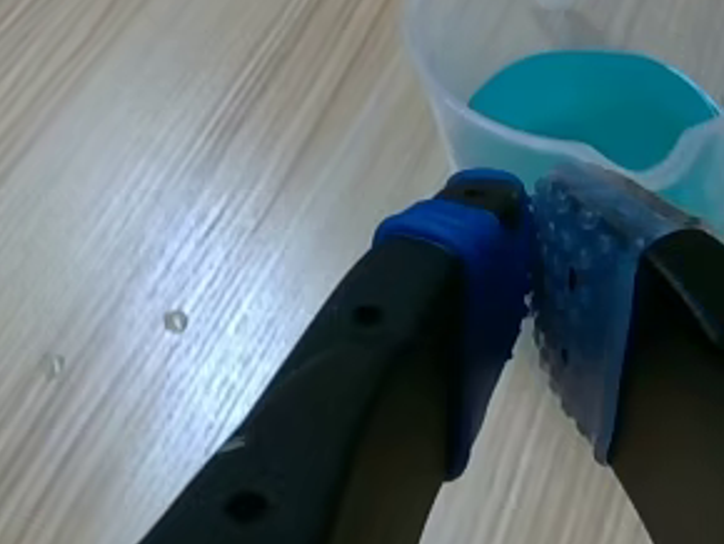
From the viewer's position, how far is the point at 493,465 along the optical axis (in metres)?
0.26

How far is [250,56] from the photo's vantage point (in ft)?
1.13

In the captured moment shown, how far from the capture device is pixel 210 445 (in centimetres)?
27.2

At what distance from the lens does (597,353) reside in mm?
106

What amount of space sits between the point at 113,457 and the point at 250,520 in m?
0.22

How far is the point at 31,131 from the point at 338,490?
0.969ft

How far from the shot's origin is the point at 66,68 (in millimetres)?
349

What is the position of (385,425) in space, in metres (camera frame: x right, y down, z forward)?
(0.002, 0.012, 0.079)

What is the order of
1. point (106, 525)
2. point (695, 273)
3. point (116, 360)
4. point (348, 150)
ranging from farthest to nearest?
point (348, 150) → point (116, 360) → point (106, 525) → point (695, 273)

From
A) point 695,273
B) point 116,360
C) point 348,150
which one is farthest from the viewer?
point 348,150

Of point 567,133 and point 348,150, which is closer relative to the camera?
point 567,133

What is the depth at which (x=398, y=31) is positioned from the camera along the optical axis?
0.34m

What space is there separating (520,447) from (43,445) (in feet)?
0.42

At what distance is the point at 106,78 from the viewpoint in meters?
0.34

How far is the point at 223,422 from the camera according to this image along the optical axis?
27.5 centimetres

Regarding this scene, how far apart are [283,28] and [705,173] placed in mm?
178

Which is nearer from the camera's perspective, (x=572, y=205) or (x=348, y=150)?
(x=572, y=205)

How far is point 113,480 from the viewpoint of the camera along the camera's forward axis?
0.885ft

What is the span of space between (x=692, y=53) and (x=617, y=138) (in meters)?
0.03

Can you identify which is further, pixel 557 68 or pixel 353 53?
pixel 353 53

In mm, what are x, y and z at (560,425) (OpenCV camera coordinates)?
(53, 41, 263)

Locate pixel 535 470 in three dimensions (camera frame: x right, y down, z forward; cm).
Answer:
(4.5, 5.1, 25.8)

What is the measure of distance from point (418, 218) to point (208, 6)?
27.8cm
